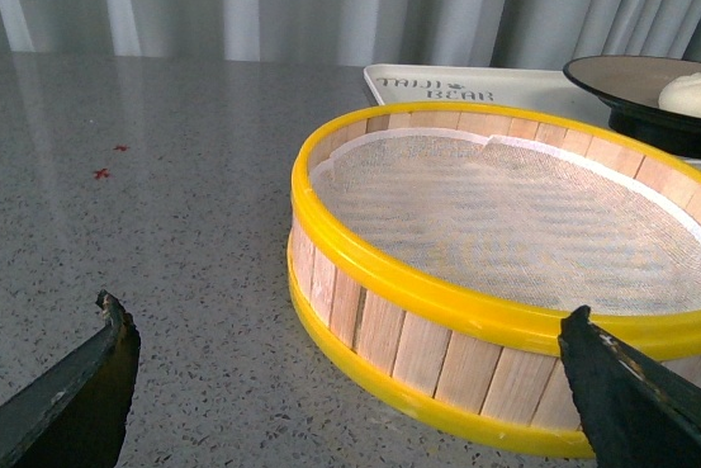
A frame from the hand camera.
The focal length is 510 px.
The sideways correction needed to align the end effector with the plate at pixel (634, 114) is twenty-seven centimetres right.
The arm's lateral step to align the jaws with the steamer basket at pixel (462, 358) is five centimetres right.
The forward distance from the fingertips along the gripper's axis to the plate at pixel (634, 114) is thirty-four centimetres.
